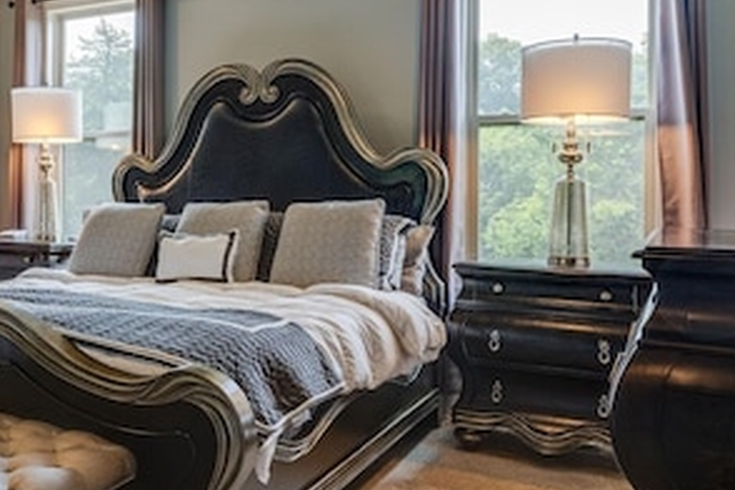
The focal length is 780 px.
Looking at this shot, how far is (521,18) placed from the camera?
13.9ft

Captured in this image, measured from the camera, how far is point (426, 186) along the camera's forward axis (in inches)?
160

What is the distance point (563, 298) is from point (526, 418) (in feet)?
1.77

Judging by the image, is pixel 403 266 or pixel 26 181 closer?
pixel 403 266

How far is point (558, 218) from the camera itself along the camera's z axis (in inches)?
152

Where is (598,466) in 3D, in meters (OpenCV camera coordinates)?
(0.93, 0.92, 3.59)

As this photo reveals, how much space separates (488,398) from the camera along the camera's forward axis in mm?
3646

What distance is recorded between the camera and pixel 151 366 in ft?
6.63

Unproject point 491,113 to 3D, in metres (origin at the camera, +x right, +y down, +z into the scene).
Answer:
(0.63, -0.71, 4.31)

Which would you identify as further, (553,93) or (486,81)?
(486,81)

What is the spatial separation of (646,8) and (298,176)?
73.7 inches

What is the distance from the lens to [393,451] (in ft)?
11.5

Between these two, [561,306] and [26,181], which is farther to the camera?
[26,181]

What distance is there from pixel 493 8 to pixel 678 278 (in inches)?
116

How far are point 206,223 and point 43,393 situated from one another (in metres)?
1.89

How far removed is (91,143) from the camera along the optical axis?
5229mm

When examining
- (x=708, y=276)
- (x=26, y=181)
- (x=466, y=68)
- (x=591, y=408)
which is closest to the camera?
(x=708, y=276)

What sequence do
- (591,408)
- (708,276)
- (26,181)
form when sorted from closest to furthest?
(708,276), (591,408), (26,181)

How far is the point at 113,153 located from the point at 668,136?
3.39 meters

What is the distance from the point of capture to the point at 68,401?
2.05m

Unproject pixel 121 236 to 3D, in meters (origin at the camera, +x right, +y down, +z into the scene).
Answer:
(-1.27, -0.04, 3.86)

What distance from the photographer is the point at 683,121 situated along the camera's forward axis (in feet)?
12.3

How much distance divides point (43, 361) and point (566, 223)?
256cm
